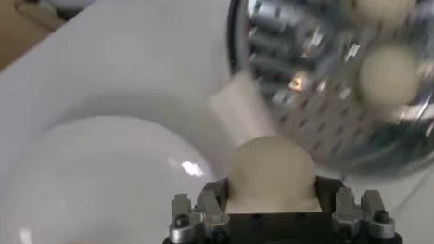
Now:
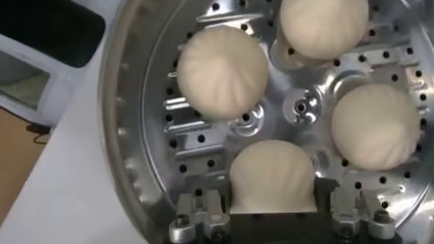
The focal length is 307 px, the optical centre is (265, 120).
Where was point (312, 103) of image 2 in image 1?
[357, 44]
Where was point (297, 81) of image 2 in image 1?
[353, 24]
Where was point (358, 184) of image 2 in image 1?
[363, 113]
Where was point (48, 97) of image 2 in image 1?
out of view
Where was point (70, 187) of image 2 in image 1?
[112, 41]
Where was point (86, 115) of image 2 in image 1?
out of view
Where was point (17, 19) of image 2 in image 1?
out of view
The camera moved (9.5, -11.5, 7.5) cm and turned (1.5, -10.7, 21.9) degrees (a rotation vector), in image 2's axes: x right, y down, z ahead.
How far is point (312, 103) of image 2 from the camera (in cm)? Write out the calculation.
Same point in image 1: (357, 44)
Lens distortion: small
With the camera's turn undone = (357, 44) rotated by (-1.5, 10.7, -21.9) degrees = (385, 6)
Shift in y = 6 - 103 = -97 px
Pixels from centre = 6 - 120 = -114 px
Depth = (focal length · move down - pixels from centre · move ahead) / shift = (307 · (-11.5) - (-114) · 7.5) / (-97) = (-3530.5 - (-855)) / (-97) = -2675.5 / (-97) = 27.6 cm
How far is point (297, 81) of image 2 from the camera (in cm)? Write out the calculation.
Same point in image 1: (353, 24)
Lens distortion: small
With the camera's turn undone = (353, 24) rotated by (-1.5, 10.7, -21.9) degrees = (372, -11)
Shift in y = -11 - 81 = -92 px
Pixels from centre = -11 - 120 = -131 px
Depth = (focal length · move down - pixels from centre · move ahead) / shift = (307 · (-11.5) - (-131) · 7.5) / (-92) = (-3530.5 - (-982.5)) / (-92) = -2548 / (-92) = 27.7 cm
